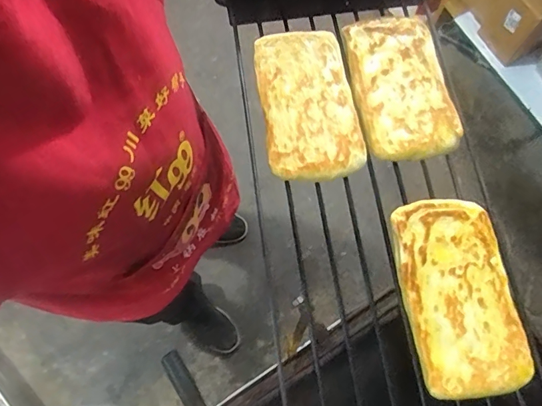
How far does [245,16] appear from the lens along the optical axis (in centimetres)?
50.8

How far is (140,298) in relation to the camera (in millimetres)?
654

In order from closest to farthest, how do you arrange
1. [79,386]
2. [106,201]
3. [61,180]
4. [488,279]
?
[61,180] → [106,201] → [488,279] → [79,386]

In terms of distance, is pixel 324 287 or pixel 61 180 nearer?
pixel 61 180

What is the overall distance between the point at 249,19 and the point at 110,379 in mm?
1100

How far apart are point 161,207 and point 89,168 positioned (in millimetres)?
127

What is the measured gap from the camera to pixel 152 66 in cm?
36.9

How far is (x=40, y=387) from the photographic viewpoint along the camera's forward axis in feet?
4.156

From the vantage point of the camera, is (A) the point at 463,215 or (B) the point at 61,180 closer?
(B) the point at 61,180

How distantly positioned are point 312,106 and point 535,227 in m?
1.342

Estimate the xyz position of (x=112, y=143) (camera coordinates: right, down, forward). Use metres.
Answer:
(-0.126, -0.047, 0.349)

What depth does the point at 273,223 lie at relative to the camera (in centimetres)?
138.6

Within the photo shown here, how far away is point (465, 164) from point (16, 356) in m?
1.490

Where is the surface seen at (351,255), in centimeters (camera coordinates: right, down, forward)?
(24.8, 16.3, 136.0)

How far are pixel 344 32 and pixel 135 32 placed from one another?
248 millimetres

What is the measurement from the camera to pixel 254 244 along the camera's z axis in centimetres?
132.6

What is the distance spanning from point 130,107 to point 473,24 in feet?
4.525

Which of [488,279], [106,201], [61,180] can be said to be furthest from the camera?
[488,279]

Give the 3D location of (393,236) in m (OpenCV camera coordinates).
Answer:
(0.119, 0.033, 0.427)

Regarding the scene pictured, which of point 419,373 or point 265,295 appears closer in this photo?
point 419,373

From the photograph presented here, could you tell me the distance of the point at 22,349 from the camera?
51.51 inches

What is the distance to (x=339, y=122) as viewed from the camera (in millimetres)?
451

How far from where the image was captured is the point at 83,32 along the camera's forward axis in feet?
0.972
